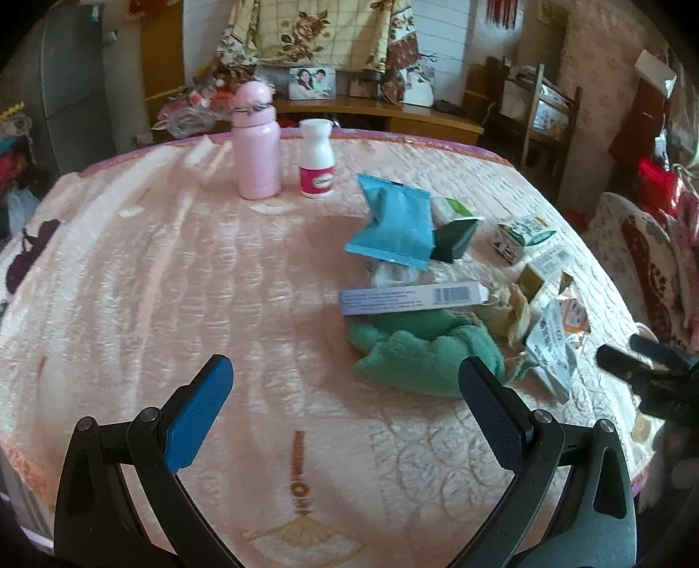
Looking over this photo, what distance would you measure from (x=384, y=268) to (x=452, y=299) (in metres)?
0.076

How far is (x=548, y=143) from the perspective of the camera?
1030 millimetres

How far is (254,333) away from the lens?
210 mm

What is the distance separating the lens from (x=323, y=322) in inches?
8.78

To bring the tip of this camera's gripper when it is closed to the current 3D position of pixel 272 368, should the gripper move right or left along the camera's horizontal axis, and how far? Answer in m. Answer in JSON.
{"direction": "left", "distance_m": 0.055}

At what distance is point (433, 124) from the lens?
3.863ft

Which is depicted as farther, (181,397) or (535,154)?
(535,154)

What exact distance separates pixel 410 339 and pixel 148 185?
21.20 inches

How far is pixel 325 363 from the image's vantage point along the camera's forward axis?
19.7 centimetres

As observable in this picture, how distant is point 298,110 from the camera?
3.694 ft

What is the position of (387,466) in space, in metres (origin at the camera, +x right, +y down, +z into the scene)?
(0.027, 0.119, 0.146)

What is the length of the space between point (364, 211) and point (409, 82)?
1.450m

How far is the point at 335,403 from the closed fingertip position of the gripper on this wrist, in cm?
6.7

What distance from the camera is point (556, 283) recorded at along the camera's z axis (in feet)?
0.911

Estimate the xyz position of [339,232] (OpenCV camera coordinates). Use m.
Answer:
(-0.007, -0.061, 0.307)

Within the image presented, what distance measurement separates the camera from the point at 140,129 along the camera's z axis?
1.214 metres

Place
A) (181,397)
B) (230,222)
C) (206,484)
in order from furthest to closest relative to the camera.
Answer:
(230,222)
(206,484)
(181,397)

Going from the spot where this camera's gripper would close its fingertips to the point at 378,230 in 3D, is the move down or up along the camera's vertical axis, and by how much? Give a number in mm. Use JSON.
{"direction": "up", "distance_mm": 82}

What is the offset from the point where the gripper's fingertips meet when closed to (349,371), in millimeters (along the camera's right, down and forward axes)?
(3, 30, 63)

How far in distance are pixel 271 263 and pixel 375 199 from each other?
0.404 feet

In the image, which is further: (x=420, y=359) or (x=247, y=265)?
(x=247, y=265)

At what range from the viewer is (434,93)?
1.285m

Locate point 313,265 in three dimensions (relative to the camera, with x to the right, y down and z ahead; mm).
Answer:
(-33, -20, 268)

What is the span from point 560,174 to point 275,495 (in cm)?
181.8

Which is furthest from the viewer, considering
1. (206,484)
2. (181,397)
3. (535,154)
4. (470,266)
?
(535,154)

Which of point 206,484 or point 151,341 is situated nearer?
point 206,484

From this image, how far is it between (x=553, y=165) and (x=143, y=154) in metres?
1.953
